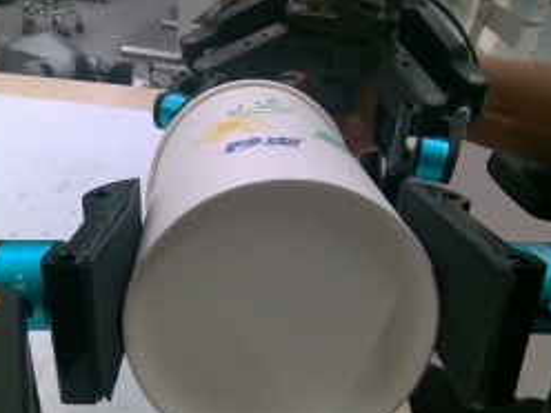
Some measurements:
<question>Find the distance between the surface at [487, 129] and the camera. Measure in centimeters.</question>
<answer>about 32.7 cm</answer>
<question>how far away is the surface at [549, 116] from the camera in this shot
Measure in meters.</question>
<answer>about 0.318 m</answer>
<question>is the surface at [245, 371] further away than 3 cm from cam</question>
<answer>yes</answer>
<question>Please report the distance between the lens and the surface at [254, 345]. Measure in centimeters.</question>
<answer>about 8.0 cm</answer>
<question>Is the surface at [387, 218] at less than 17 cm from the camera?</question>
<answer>yes</answer>
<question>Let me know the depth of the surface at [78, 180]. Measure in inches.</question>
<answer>about 14.0 in</answer>
